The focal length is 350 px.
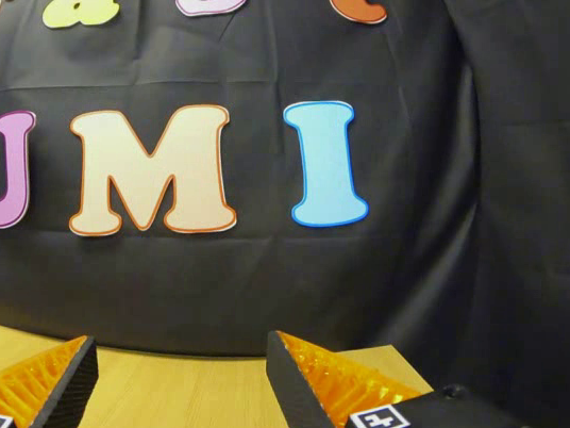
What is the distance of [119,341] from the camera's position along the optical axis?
26.91 inches

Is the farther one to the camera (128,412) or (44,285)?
(44,285)

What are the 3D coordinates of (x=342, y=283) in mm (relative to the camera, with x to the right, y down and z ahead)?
(140, 180, 771)

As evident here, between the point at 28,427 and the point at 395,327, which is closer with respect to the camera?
the point at 28,427

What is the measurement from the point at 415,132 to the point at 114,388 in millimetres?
928

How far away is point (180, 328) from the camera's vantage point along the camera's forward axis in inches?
27.75

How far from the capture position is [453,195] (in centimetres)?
82.0

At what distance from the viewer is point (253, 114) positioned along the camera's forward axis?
731 millimetres

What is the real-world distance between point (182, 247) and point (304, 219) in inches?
10.68

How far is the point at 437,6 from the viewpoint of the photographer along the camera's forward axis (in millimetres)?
805

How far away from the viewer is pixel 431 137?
2.624 feet

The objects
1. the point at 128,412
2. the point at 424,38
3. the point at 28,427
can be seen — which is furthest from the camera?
the point at 424,38

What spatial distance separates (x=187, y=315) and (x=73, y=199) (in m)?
0.388

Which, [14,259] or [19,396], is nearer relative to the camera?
[19,396]

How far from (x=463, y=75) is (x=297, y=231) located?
698mm

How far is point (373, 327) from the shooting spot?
2.706 feet

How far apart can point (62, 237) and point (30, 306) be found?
231 mm

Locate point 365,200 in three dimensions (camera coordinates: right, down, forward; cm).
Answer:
(18.7, -3.1, 77.2)

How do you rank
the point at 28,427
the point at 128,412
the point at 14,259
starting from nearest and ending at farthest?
the point at 28,427 < the point at 128,412 < the point at 14,259

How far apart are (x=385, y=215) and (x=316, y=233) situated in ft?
0.580

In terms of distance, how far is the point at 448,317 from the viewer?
33.89 inches

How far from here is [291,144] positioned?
744 mm

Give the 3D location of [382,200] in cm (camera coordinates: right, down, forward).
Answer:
(23.1, -3.1, 78.0)
